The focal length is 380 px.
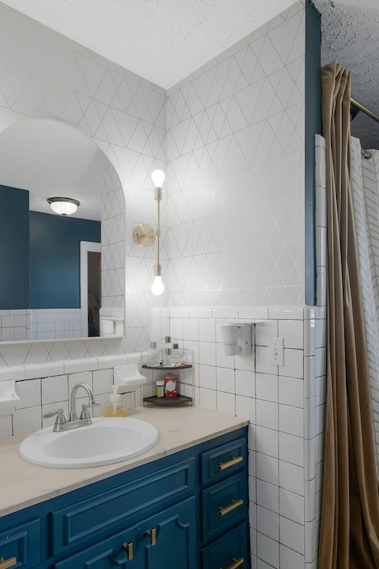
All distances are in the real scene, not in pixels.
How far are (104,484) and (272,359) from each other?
2.69 feet

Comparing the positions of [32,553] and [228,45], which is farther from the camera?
[228,45]

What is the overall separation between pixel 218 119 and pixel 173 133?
0.37 metres

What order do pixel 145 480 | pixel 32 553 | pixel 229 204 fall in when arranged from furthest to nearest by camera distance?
pixel 229 204
pixel 145 480
pixel 32 553

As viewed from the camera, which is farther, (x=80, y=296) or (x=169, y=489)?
(x=80, y=296)

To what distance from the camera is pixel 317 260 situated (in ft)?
5.28

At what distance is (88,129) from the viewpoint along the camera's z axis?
1.92m

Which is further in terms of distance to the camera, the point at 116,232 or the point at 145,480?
the point at 116,232

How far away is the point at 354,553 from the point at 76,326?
1.61 metres

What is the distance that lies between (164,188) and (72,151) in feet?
1.95

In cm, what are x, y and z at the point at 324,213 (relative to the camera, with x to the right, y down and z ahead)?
(56, -29, 161)

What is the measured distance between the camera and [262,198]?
175cm

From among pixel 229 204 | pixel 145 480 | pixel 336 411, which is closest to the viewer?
pixel 145 480

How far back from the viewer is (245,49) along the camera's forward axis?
1862mm

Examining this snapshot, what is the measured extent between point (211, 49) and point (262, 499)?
2.14m

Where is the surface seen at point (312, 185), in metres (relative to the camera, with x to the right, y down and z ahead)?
(0.51, -0.40, 1.61)

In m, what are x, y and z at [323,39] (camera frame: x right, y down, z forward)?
(0.64, -1.15, 1.89)

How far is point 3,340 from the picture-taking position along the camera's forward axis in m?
1.56

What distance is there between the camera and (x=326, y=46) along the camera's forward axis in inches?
75.8

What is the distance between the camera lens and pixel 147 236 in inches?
83.1

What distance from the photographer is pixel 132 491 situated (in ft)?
4.09

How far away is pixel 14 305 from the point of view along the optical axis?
1.60 metres

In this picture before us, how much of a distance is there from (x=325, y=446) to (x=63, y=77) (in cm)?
201
